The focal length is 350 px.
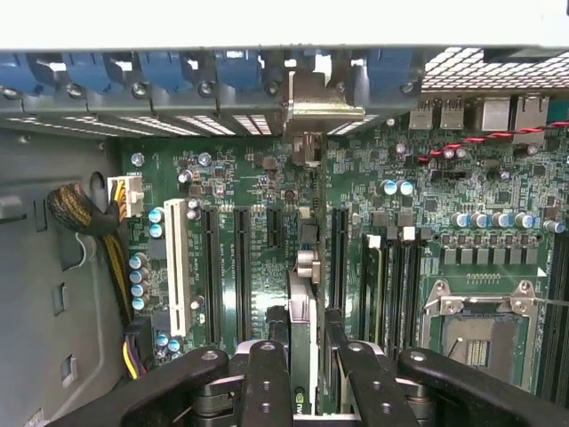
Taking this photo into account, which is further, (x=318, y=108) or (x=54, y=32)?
(x=318, y=108)

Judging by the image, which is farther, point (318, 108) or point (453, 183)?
point (453, 183)

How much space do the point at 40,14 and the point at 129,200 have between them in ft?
0.470

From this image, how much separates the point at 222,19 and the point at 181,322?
0.192m

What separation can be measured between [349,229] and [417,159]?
0.190 ft

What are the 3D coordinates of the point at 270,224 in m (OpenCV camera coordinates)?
(-0.008, 0.004, 0.214)

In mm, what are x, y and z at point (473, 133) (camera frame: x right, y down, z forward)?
(108, -48, 198)

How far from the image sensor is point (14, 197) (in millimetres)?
141

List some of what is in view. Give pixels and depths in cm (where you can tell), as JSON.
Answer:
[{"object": "motherboard", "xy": [259, 268], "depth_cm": 22.6}, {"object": "gpu", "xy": [302, 298]}, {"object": "CPU socket", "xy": [480, 330], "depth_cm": 22.9}]

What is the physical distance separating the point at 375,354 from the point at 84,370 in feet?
0.538

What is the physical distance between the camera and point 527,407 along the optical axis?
0.258 feet

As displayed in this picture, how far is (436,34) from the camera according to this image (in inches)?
2.56

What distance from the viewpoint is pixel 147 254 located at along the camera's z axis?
22.5 cm

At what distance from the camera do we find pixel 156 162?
217 mm

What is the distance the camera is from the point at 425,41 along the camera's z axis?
6.5 cm

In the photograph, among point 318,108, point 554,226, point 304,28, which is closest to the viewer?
point 304,28

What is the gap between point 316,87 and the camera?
10.7 centimetres

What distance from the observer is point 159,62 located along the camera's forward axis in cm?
9.2
